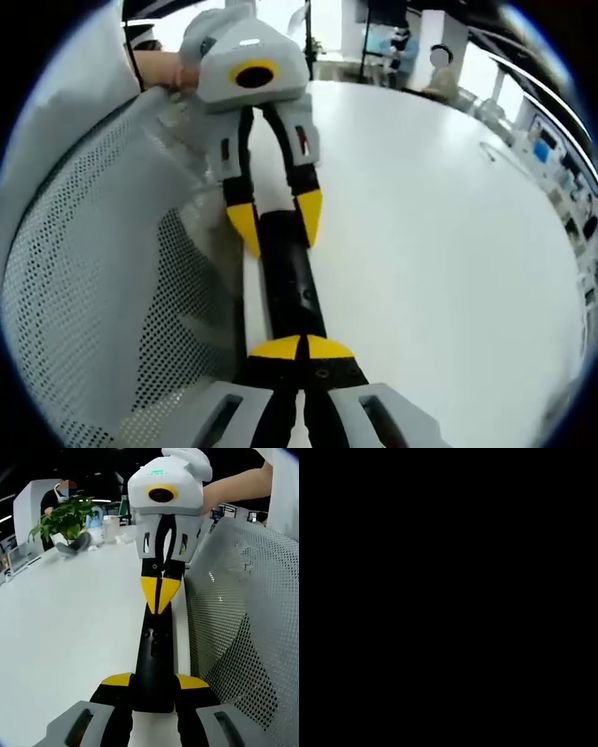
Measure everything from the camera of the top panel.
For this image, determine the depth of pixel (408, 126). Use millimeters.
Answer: 340mm
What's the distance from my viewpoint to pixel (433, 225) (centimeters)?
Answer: 19.1cm
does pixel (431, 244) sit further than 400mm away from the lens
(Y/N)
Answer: N
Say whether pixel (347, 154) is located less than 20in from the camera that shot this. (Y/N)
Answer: Y
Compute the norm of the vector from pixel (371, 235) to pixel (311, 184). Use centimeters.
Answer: 8.1cm
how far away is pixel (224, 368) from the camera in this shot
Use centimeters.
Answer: 13.6cm
